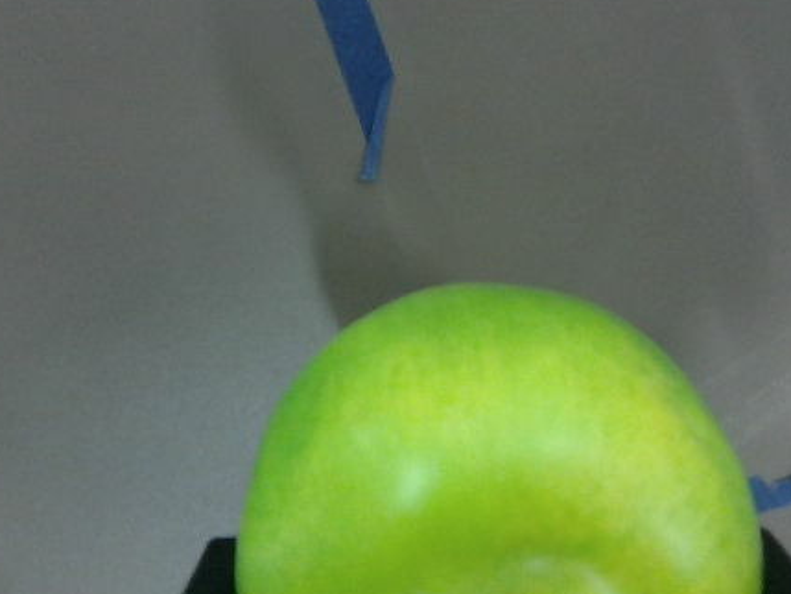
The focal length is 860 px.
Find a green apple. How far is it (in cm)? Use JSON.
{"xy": [500, 502], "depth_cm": 12.0}
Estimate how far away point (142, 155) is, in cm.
17.7
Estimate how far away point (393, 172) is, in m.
0.176
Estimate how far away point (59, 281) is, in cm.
18.6
